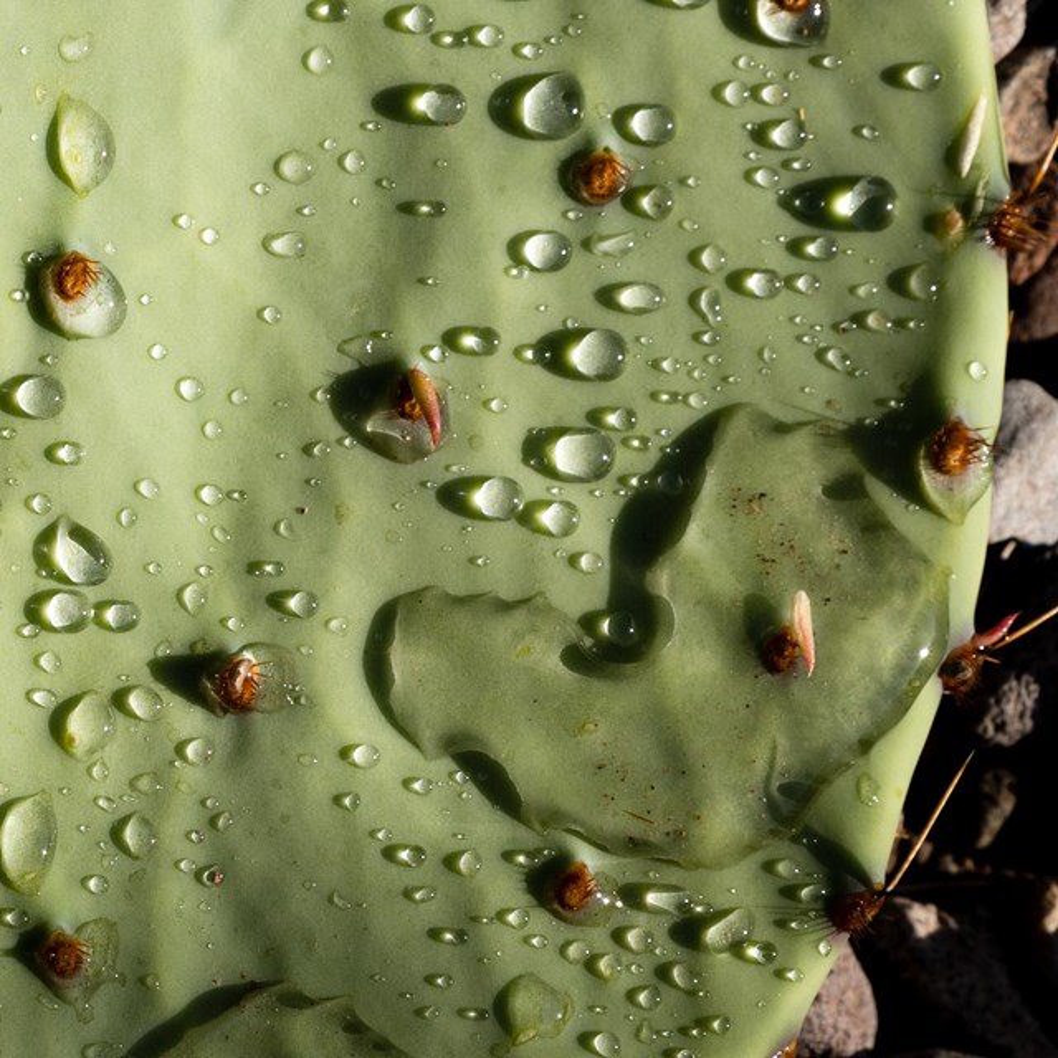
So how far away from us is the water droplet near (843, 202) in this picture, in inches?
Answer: 10 inches.
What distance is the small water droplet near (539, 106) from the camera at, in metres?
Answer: 0.26 metres.
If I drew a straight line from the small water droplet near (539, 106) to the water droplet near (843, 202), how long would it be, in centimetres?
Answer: 4 centimetres.
